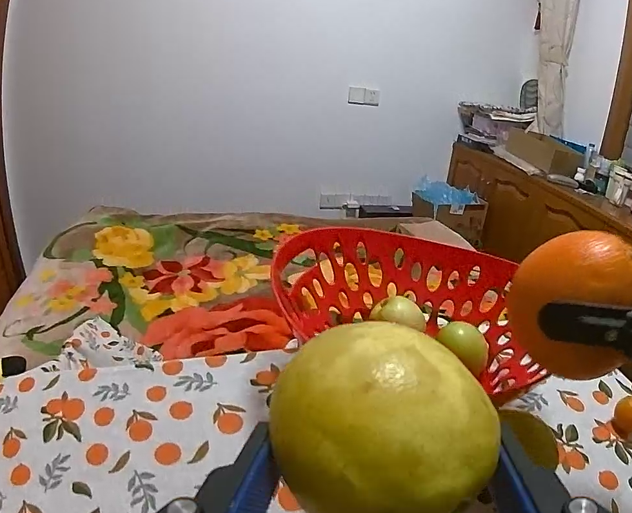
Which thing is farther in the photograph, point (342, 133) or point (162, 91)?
point (342, 133)

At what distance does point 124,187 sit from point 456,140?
1.903 metres

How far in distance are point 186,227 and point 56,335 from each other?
2.071 feet

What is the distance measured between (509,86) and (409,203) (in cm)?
100.7

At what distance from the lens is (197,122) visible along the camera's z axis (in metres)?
1.903

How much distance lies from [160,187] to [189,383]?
6.230ft

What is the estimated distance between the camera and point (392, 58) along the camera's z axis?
1.939 metres

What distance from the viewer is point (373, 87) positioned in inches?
78.90

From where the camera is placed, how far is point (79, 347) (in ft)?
2.006

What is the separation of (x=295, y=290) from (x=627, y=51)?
6.773ft

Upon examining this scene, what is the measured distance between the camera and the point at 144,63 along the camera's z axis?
1687mm

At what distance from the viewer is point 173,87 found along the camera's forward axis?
1788 mm

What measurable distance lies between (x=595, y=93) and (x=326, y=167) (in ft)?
4.997

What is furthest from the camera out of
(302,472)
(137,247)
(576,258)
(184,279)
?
(137,247)

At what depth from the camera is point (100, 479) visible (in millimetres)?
224

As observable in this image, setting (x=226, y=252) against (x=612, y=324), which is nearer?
(x=612, y=324)

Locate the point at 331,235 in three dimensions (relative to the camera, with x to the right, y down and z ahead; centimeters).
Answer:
(1.5, -2.0, 37.8)

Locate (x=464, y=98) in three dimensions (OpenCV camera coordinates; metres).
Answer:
(0.828, -0.975, 2.108)

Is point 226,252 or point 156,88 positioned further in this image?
point 156,88

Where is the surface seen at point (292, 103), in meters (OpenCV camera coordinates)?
(-0.145, -0.803, 1.966)

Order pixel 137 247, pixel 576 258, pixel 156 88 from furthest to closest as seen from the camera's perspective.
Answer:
pixel 156 88 → pixel 137 247 → pixel 576 258

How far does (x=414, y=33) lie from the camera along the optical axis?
188.3 cm

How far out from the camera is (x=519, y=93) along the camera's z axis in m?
2.132
